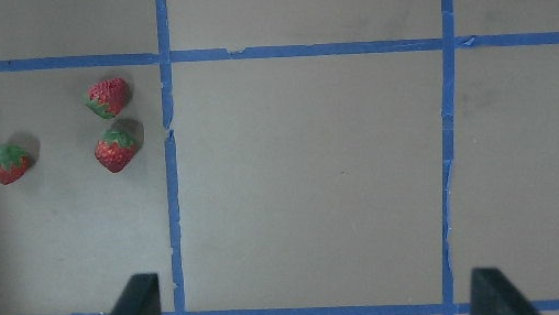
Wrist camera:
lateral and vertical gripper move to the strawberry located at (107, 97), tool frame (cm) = left 15.1, up 3.2
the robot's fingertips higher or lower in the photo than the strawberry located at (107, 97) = lower
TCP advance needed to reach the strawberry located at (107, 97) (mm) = 261
